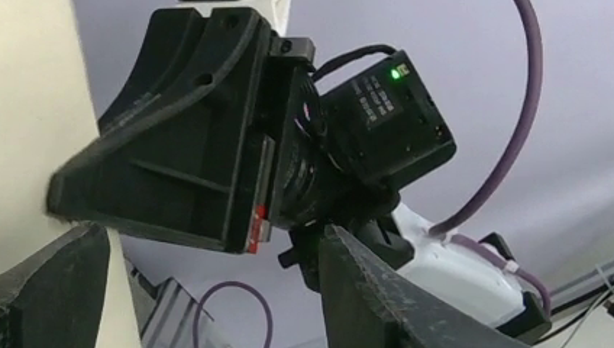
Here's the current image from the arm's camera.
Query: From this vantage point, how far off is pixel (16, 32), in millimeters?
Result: The camera is 164 mm from pixel (16, 32).
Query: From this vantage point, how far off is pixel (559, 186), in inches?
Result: The depth is 33.9 in.
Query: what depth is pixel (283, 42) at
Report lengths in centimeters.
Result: Its depth is about 27.4 cm.
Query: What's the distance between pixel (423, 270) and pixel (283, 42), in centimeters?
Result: 22.0 cm
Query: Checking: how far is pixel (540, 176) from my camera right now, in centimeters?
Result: Close to 85.4 cm.
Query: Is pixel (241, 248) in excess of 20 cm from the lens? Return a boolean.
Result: True
